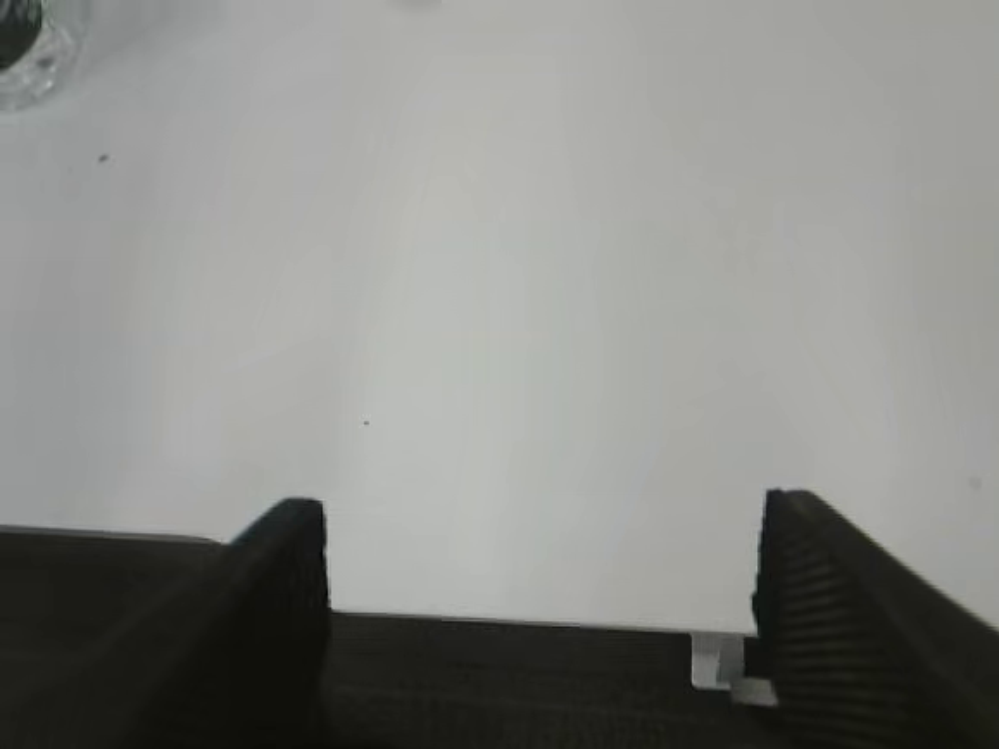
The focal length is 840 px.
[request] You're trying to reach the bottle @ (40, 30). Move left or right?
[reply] left
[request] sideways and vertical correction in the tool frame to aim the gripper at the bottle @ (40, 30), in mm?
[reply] 219 mm left, then 59 mm up
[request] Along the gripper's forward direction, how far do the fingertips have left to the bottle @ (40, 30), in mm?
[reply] about 316 mm
